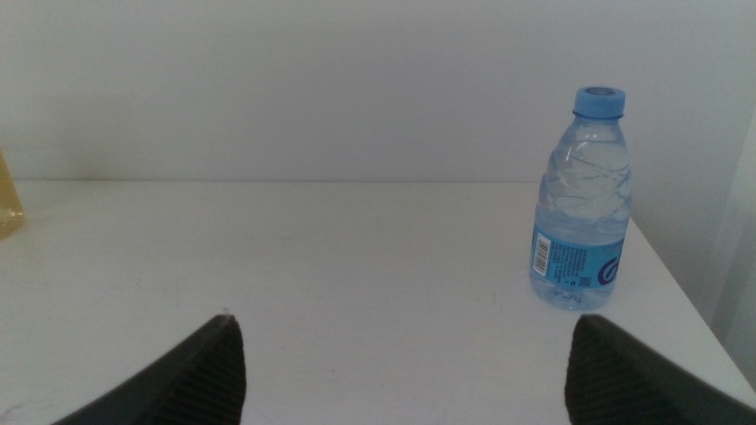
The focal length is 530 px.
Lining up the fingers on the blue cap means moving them 13.7 cm to the right and 1.7 cm up.
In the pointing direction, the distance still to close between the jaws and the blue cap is 25.4 cm.
